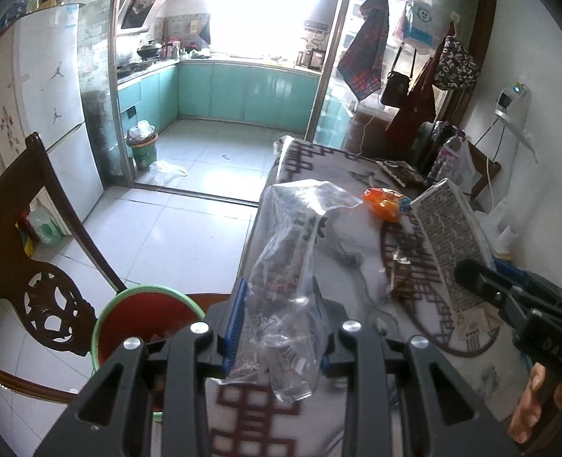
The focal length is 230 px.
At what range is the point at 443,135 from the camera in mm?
905

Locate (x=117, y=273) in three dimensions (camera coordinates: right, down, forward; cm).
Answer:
(-88.9, 25.0, 100.9)

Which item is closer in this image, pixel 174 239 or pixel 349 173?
pixel 349 173

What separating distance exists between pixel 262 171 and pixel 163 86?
1420 millimetres

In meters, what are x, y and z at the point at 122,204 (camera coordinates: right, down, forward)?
(-1.122, -0.167, 1.337)

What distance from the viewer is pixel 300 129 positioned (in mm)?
2492

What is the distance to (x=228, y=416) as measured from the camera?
20.0cm

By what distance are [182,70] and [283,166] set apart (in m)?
2.396

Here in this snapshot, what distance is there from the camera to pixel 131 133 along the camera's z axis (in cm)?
141.1

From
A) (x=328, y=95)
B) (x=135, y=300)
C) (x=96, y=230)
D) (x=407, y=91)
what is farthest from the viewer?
(x=96, y=230)

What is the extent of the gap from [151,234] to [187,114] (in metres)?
1.857

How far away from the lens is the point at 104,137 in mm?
1172

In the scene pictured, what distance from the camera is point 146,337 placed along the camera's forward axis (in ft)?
1.294

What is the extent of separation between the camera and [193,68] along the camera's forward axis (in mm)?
1944

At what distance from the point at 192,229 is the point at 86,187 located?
2.835 ft

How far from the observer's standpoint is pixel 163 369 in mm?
61

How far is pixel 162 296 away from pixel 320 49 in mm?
2898

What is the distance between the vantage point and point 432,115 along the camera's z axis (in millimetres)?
825

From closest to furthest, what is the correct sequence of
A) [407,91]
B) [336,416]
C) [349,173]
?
1. [336,416]
2. [349,173]
3. [407,91]

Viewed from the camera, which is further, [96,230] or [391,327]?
[96,230]

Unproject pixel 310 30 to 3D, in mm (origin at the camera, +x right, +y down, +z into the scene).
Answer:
(358, -2317, 1941)

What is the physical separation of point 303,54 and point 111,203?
2.489 m

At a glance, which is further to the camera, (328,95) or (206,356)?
(328,95)
